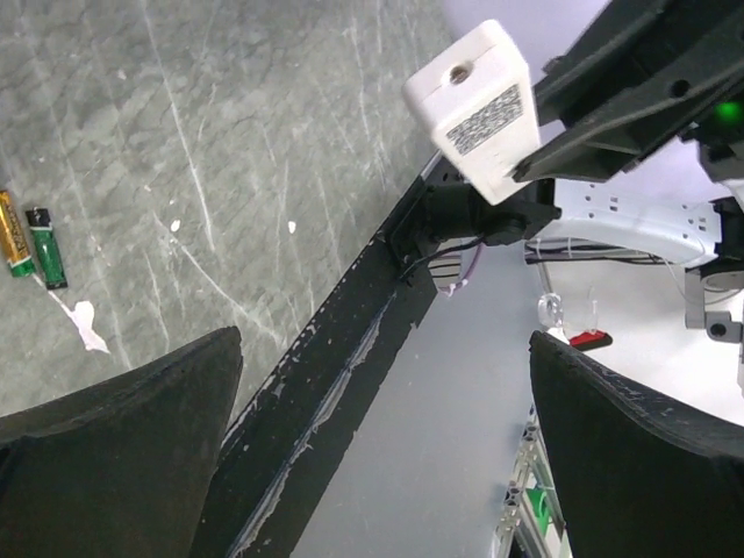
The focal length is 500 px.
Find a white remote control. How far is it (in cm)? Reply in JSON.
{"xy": [467, 93], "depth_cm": 14.4}
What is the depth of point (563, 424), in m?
0.118
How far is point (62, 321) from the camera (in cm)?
26.9
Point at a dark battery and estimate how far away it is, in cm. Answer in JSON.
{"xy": [40, 220], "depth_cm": 25.5}
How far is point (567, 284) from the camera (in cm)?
102.1
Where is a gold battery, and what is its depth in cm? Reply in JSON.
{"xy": [2, 214], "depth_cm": 24.1}
